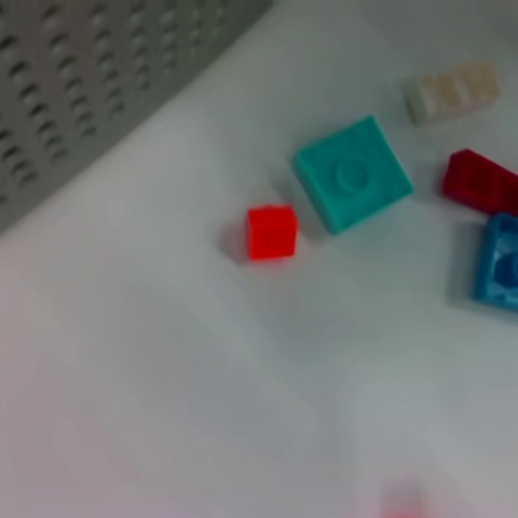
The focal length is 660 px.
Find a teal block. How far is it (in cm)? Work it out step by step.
Location: (350, 173)
Endpoints: (308, 197), (393, 150)
Size in the image = sqrt((393 - 308)**2 + (197 - 150)**2) = 97 px
Physical size ~ 3.5 cm
Depth = focal length * physical size / size in the image = 660 * 3.5 / 97 = 23.8 cm
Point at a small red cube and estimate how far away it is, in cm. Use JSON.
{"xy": [270, 231], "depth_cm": 21.7}
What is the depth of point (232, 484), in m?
0.215
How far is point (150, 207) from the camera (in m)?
0.224
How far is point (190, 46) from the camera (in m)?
0.196
